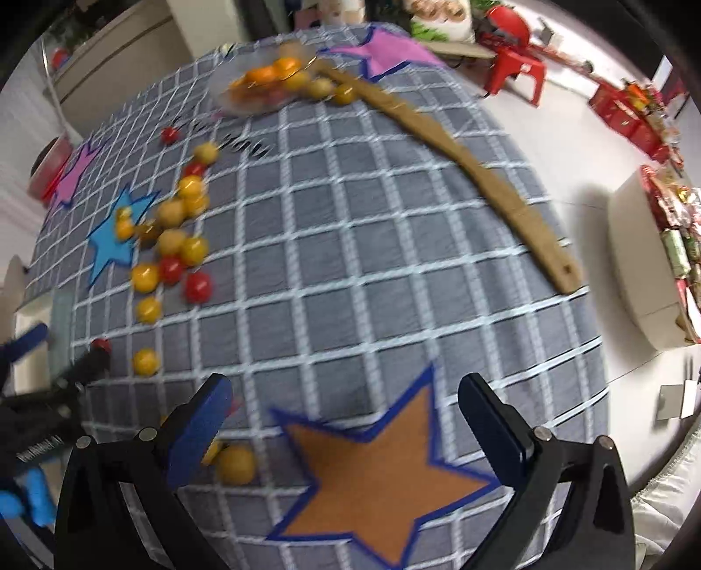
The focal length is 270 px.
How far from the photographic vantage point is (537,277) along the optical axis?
0.175 m

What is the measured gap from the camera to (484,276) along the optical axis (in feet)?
0.585

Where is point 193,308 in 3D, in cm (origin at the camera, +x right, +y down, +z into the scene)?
(-11.7, 0.8, 18.6)

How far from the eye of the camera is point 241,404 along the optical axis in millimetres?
166

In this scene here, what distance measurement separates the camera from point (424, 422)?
0.512ft

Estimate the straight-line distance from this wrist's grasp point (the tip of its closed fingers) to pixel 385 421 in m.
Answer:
0.057

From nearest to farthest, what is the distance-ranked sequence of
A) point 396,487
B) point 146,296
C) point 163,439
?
point 163,439 → point 396,487 → point 146,296

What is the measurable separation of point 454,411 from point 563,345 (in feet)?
0.353

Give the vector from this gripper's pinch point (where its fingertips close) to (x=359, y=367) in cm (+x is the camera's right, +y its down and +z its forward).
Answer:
(0.8, 0.7, 3.9)

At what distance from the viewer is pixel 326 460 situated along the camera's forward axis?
154 mm

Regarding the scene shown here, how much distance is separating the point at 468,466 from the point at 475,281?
0.132 m

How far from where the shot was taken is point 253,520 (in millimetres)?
140

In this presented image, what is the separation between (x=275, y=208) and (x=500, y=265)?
0.182m

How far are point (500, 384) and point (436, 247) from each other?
10.9cm

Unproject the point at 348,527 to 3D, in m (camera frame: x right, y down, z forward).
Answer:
(0.003, 0.160, 0.138)

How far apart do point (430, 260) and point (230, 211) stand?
0.550ft

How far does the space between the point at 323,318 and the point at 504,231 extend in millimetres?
160

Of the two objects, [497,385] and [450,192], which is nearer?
[497,385]

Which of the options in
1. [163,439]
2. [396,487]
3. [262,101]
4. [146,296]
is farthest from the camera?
[262,101]

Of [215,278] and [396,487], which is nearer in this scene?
[396,487]

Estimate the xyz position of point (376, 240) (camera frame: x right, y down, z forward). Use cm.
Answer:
(2.3, -4.2, 19.1)

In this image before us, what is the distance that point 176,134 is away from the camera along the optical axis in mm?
242

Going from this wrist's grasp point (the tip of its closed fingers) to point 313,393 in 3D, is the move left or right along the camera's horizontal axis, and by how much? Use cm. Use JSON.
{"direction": "left", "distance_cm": 2.2}

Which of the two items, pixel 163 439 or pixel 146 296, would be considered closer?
pixel 163 439

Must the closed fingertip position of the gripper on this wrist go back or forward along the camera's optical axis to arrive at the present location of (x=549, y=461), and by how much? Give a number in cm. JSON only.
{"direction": "back", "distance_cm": 7.9}

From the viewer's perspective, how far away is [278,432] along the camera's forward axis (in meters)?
0.160

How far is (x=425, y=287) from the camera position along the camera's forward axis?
179 millimetres
